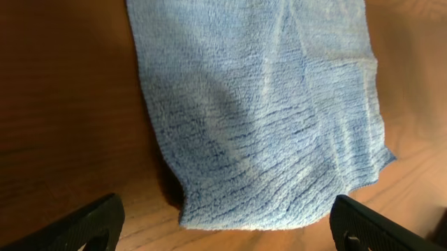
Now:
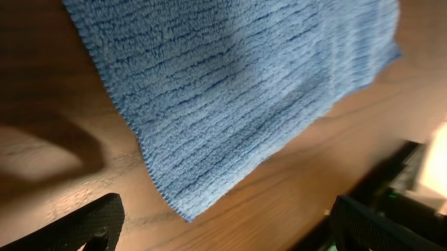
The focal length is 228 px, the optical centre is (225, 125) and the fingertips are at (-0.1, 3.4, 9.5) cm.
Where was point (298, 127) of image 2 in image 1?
[317, 213]
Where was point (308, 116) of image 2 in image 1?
[324, 200]
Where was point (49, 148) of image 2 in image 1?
out of view
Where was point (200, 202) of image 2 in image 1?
out of view
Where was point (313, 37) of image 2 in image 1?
[313, 133]
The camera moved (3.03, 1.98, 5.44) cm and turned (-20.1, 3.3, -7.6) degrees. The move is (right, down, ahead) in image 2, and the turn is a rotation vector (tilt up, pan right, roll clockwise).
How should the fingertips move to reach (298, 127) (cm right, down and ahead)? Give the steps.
In image 1: (317, 213)
Lens distortion: too large to triangulate
Estimated depth ≈ 19.2 cm
Right of the camera = (x - centre x) × depth / focal length = (298 - 225) × 19.2 / 228 = 6.1 cm
Down from the camera = (y - centre y) × depth / focal length = (127 - 125) × 19.2 / 228 = 0.2 cm
From the fingertips = (right, down, depth) - fingertips = (6.1, 0.2, 19.2) - (-0.1, 3.4, 9.5) = (6.2, -3.2, 9.7) cm
Is that point where the fingertips would close? no
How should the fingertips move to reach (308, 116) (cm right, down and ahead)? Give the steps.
In image 1: (324, 200)
Lens distortion: too large to triangulate
Estimated depth ≈ 19.5 cm
Right of the camera = (x - centre x) × depth / focal length = (308 - 225) × 19.5 / 228 = 7.1 cm
Down from the camera = (y - centre y) × depth / focal length = (116 - 125) × 19.5 / 228 = -0.8 cm
From the fingertips = (right, down, depth) - fingertips = (7.1, -0.8, 19.5) - (-0.1, 3.4, 9.5) = (7.2, -4.2, 10.0) cm
Is that point where the fingertips would close? no
